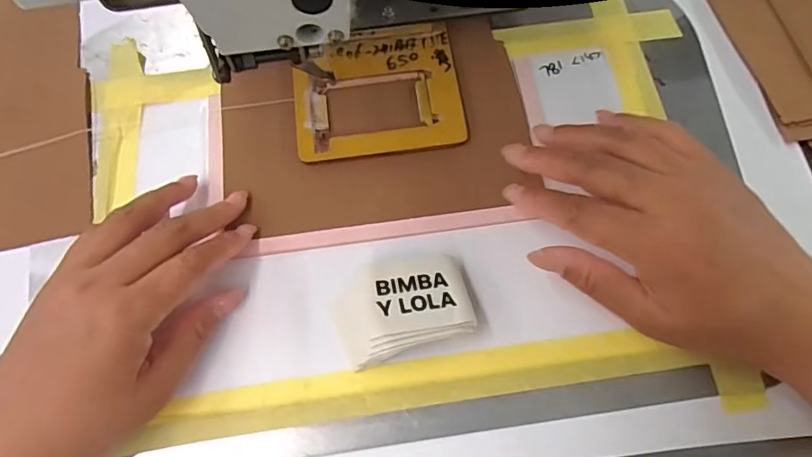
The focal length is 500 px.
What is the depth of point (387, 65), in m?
0.32
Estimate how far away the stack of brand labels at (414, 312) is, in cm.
26.7
